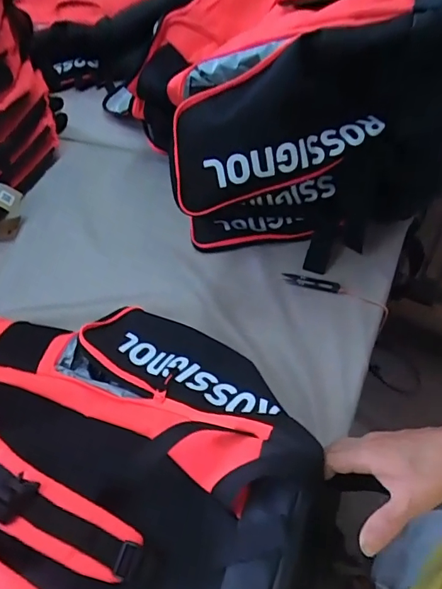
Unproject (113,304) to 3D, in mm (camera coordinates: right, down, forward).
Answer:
(-183, 17, 797)

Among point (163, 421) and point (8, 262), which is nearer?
point (163, 421)

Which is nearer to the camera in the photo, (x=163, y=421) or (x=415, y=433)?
(x=415, y=433)

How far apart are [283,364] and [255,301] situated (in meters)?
0.12

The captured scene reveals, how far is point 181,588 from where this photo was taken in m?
0.42

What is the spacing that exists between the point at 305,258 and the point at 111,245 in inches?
14.05

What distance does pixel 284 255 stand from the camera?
83.3 centimetres

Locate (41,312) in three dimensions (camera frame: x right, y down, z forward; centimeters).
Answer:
(-29.7, 3.0, 77.5)

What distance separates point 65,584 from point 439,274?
1.62 meters

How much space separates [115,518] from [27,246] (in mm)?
596

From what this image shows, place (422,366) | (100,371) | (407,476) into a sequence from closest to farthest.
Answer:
(407,476) → (100,371) → (422,366)

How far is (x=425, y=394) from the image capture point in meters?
1.39

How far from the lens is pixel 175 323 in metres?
0.71

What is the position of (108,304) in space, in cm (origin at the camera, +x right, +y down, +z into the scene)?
(-19.0, 1.7, 79.5)

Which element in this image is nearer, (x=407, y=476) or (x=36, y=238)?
(x=407, y=476)

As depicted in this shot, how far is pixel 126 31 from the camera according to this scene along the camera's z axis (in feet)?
3.50

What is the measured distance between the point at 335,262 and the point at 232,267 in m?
0.18

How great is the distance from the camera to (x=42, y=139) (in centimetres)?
97.5

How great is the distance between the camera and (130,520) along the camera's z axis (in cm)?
46.0

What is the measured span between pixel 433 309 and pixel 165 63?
39.20 inches

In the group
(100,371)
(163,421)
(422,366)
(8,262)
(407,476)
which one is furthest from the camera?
(422,366)

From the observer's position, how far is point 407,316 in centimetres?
133.5

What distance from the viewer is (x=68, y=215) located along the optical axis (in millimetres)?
917
